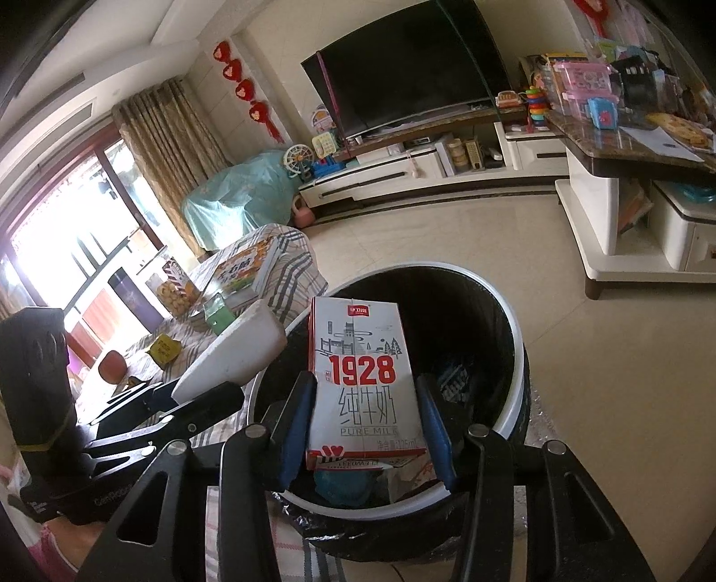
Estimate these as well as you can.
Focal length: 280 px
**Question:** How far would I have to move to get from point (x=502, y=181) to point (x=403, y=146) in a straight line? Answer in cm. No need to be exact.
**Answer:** 64 cm

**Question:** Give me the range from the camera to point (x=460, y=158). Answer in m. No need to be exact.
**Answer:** 1.34 m

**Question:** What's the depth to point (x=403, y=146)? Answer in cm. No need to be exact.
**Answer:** 148 cm

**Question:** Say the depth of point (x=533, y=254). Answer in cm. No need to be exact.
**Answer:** 89 cm

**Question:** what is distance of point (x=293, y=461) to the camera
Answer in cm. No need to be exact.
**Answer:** 8 cm

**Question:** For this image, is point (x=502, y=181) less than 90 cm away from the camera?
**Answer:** no

